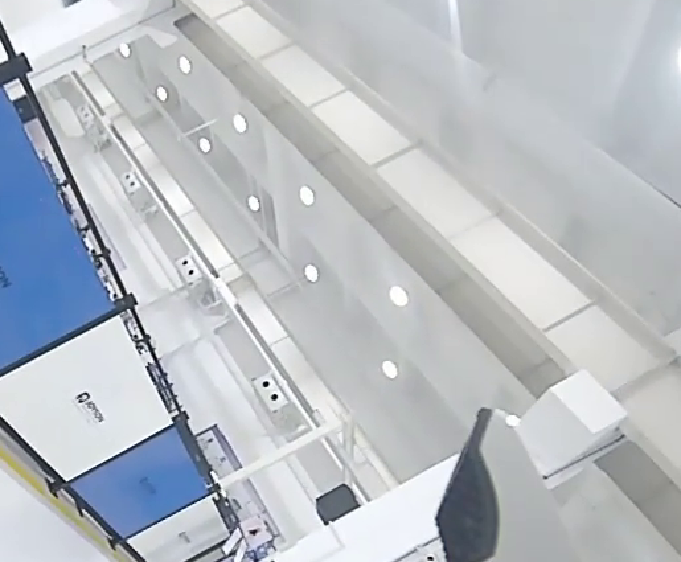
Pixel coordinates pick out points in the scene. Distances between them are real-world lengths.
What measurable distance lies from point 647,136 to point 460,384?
8.805ft

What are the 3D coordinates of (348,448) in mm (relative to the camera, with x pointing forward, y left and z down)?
(7395, -127, 1923)

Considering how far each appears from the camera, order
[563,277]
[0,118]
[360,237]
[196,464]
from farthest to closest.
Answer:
1. [360,237]
2. [563,277]
3. [196,464]
4. [0,118]

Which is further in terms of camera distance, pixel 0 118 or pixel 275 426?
pixel 275 426

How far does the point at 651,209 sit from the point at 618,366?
46.55 inches

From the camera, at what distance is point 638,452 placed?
5.486 m

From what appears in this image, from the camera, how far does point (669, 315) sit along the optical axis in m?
5.721

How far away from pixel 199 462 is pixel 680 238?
393.1cm

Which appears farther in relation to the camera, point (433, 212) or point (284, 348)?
point (284, 348)

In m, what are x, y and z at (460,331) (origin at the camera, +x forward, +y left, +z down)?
(6.615, -1.126, 0.505)

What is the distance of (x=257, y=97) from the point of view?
24.271 feet

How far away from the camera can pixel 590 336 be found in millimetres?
5601

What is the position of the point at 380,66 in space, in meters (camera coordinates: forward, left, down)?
(6.674, -0.331, -2.015)

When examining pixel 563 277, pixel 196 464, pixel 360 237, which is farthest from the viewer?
pixel 360 237

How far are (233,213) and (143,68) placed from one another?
88.71 inches

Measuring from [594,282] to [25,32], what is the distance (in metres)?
6.177

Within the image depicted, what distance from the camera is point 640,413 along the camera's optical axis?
5224 mm

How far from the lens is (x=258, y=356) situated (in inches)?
306.00

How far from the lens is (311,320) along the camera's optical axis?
26.387ft

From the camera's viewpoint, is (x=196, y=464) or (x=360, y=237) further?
(x=360, y=237)

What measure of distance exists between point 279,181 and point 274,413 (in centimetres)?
271.4

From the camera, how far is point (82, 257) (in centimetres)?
312.8

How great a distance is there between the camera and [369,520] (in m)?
6.046
